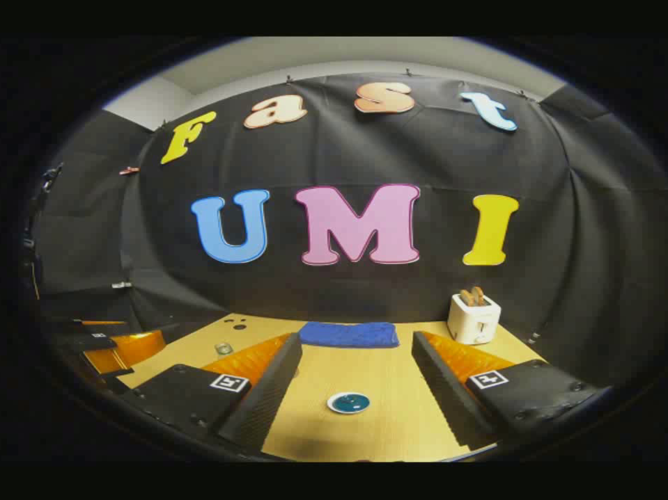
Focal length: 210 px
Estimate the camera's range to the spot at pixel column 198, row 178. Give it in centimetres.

approx. 61.3 centimetres

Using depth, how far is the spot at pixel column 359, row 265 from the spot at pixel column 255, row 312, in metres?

approx. 0.483 metres

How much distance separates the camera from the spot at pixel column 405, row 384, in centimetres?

approx. 40.7 centimetres

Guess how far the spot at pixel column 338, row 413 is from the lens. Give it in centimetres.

approx. 31.9 centimetres

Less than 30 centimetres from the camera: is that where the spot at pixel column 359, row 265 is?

no

